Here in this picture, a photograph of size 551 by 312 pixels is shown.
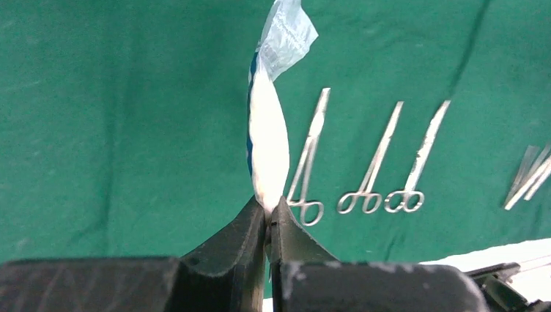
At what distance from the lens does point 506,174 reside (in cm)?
43.8

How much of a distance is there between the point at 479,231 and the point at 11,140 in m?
0.570

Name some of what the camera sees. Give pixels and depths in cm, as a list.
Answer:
- green drape (105,117): 20.8 cm
- gauze packet (269,142): 11.6 cm

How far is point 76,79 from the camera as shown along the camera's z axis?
19.3 centimetres

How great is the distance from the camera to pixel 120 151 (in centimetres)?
22.1

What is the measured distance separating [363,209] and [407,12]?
0.650ft

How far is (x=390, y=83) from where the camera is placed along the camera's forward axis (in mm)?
288

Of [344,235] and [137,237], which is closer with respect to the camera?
[137,237]

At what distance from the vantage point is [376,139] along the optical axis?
311mm

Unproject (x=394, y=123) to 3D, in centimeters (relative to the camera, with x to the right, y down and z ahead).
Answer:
(11.7, -3.2, 31.0)

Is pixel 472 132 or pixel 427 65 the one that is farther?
pixel 472 132

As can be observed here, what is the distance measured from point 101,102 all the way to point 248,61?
0.101 meters

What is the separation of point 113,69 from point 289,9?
4.77 inches

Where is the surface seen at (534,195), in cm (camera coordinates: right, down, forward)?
(42.2, 6.4, 50.1)

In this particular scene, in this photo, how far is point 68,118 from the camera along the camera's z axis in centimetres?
20.0

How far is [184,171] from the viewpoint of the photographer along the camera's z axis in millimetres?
246

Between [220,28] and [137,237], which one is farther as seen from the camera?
[137,237]

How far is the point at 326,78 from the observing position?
260mm
